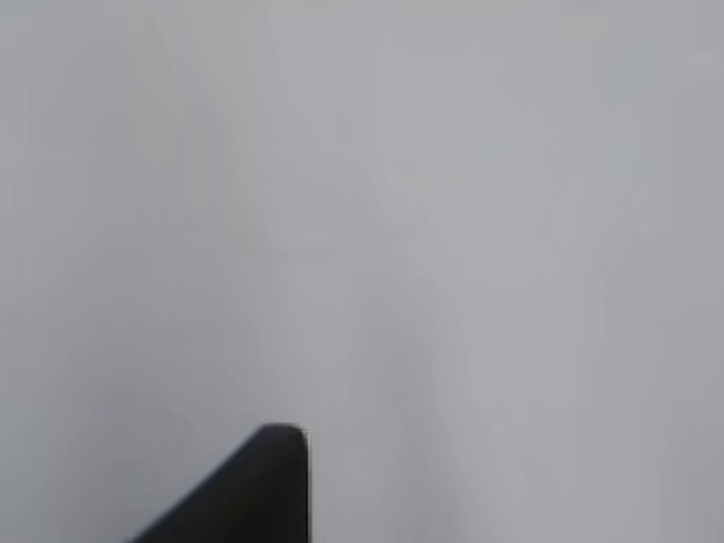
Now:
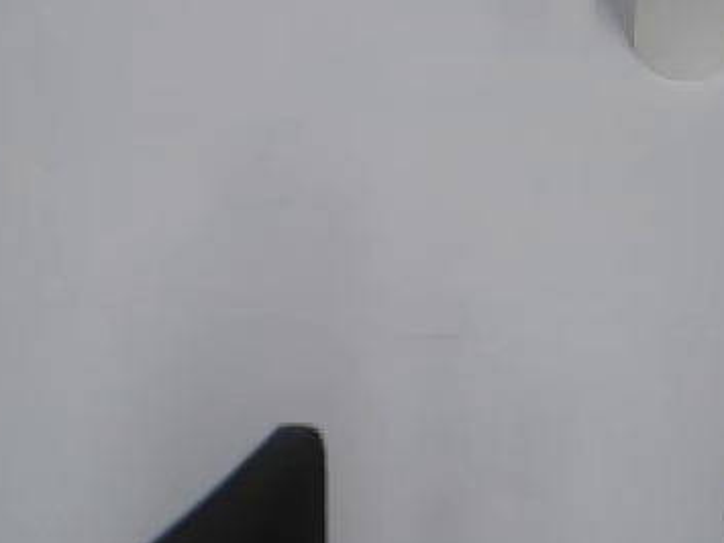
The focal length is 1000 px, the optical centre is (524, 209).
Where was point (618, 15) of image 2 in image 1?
out of view
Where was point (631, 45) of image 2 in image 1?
out of view
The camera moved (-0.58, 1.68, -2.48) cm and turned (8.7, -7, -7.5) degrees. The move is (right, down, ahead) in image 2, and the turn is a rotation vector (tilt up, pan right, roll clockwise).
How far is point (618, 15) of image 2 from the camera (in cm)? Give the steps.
In image 1: out of view, so can't triangulate
Depth ≈ 54.3 cm
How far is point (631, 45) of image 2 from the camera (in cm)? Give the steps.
In image 1: out of view, so can't triangulate
Depth ≈ 52.7 cm
